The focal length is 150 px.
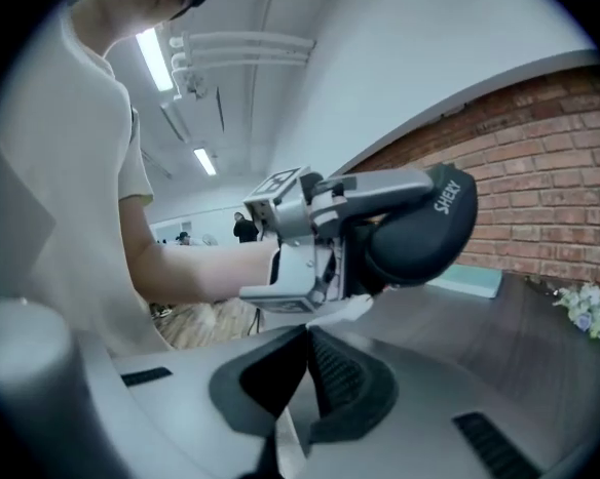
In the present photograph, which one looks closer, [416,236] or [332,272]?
[416,236]

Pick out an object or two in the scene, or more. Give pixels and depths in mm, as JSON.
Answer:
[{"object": "case", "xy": [417, 238], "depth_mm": 91}]

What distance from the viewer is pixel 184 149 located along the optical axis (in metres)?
2.834

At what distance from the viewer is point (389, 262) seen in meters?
0.102

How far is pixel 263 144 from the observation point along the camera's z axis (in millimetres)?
3279

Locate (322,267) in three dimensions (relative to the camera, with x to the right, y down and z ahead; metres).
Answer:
(0.016, 0.020, 0.112)

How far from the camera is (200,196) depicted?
4272mm

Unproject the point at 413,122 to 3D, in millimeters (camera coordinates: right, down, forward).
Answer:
(491, -533, 499)

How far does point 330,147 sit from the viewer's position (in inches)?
44.47

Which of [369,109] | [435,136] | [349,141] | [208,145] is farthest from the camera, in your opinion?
[208,145]

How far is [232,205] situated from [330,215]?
4.931 m

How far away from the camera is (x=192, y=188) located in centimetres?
421.9

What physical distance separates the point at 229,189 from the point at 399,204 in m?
5.167

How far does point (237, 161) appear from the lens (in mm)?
4009

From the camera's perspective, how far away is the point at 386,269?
0.104 meters

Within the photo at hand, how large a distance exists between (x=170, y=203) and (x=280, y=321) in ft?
18.066

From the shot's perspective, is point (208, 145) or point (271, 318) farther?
point (208, 145)

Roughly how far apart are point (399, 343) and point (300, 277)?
0.302m
